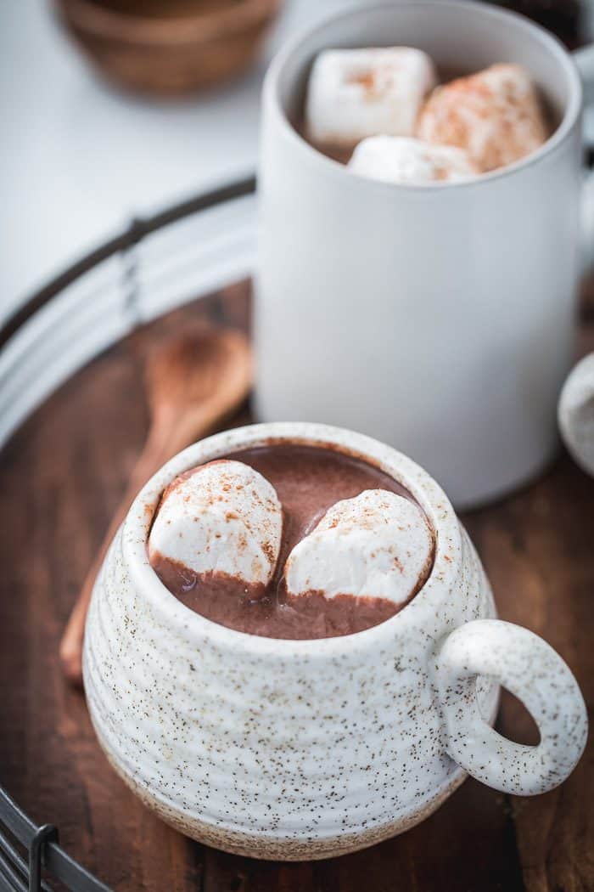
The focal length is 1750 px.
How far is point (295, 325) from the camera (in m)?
0.522
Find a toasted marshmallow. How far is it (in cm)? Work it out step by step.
Position in the image: (363, 550)
Edge pixels: (285, 572), (429, 531)
Span in pixels = √((429 - 285)² + (572 - 531)²) = 150 px
True span ≈ 3.5 cm
Distance = focal length × true span / span in pixels = 1750 × 3.5 / 150 = 40.8 cm
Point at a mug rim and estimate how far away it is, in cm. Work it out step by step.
Position in the image: (292, 646)
Edge pixels: (124, 542), (461, 542)
Span in pixels = 461 - 124 = 337 px
True span ≈ 8.1 cm
Distance = focal length × true span / span in pixels = 1750 × 8.1 / 337 = 42.1 cm
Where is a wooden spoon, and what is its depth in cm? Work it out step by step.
Position in the image: (175, 425)
Edge pixels: (65, 674), (222, 331)
Span in pixels = √((222 - 65)² + (674 - 331)²) = 377 px
True span ≈ 12.4 cm
Distance = focal length × true span / span in pixels = 1750 × 12.4 / 377 = 57.6 cm
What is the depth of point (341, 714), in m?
0.401
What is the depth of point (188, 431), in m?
0.556
